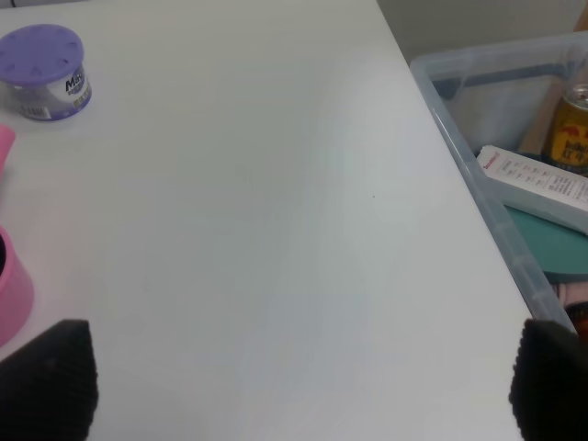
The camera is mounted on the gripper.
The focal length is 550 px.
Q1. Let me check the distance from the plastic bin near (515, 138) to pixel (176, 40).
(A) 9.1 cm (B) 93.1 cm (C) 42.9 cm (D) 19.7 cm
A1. C

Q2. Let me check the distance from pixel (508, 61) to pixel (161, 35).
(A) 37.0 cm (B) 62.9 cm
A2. A

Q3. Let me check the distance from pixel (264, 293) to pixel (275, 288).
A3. 0.9 cm

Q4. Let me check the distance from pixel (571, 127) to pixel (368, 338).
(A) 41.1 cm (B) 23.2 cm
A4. A

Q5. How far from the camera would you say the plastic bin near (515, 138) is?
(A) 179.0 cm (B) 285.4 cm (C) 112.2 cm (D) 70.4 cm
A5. D

